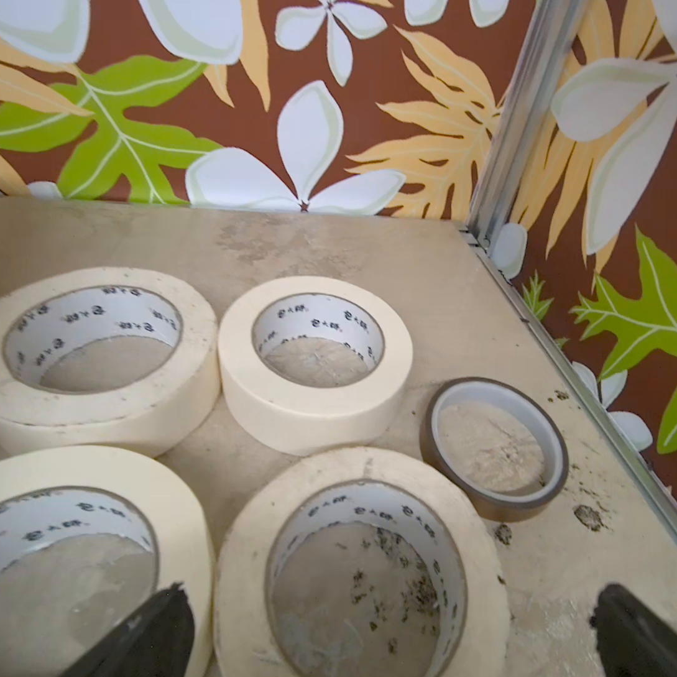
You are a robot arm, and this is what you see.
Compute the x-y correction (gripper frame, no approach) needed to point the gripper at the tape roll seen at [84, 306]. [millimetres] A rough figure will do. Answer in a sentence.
Adjust 179 mm left and 10 mm up.
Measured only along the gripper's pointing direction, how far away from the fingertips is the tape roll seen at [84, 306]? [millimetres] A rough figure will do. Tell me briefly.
Still 172 mm.
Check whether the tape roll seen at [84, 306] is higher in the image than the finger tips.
Yes.
